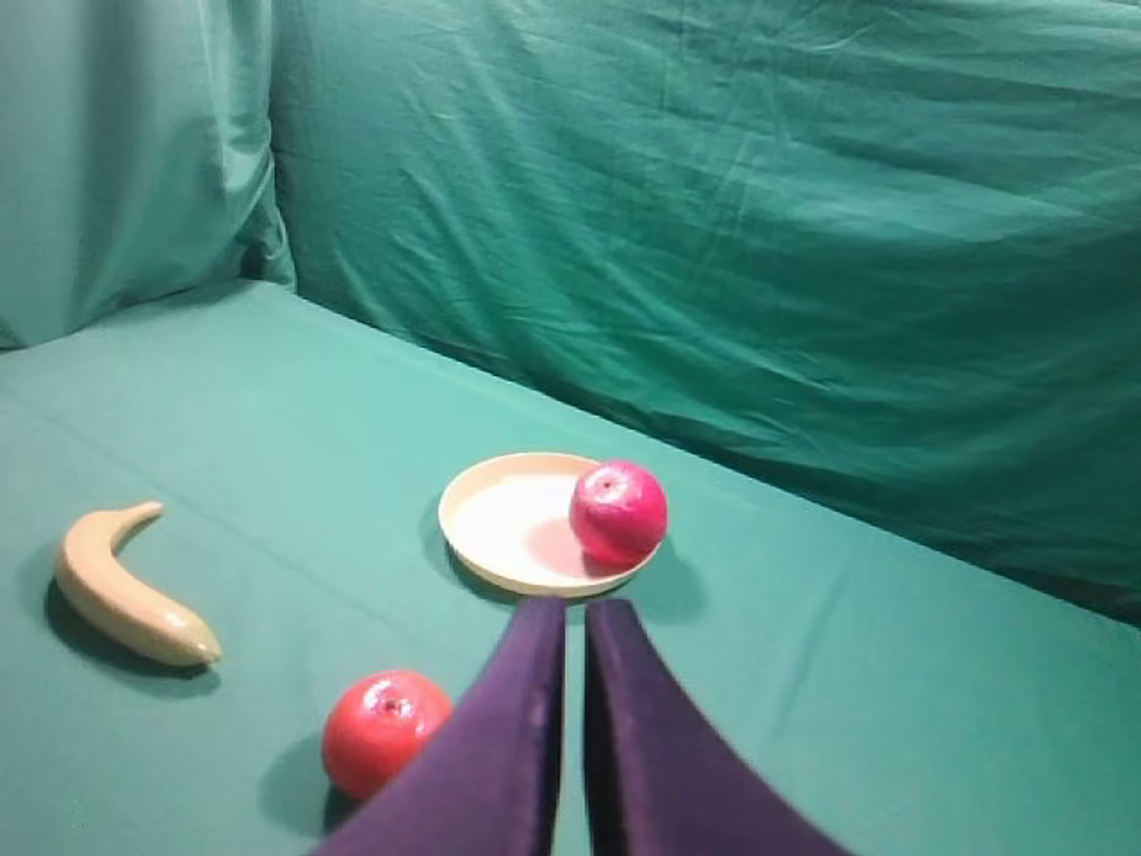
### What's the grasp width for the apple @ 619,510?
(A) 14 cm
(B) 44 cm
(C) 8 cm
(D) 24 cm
C

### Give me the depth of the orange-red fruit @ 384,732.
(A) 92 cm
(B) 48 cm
B

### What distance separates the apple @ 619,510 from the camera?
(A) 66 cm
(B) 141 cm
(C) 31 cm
A

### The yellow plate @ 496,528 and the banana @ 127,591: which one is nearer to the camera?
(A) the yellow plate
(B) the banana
B

